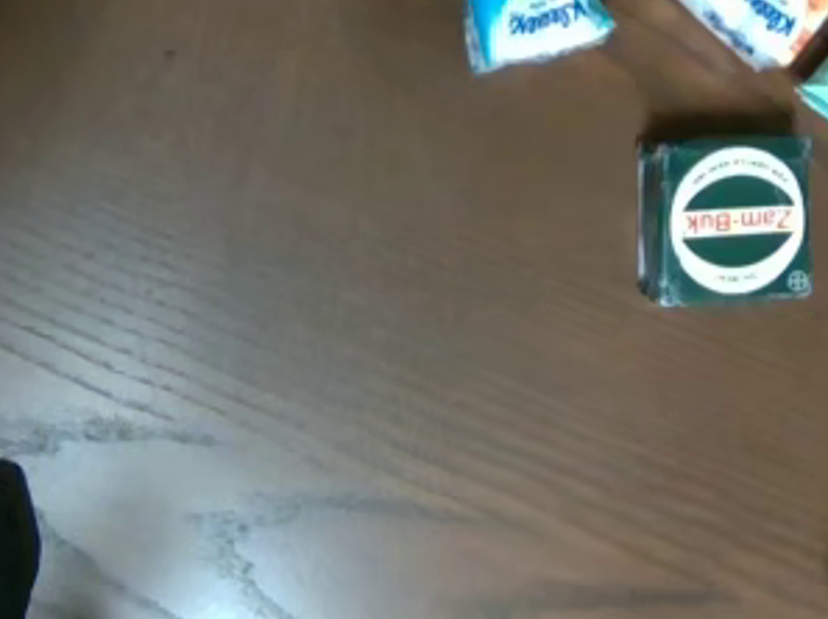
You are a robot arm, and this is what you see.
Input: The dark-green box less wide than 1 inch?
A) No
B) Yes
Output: A)
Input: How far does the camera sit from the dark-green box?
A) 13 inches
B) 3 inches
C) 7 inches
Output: A)
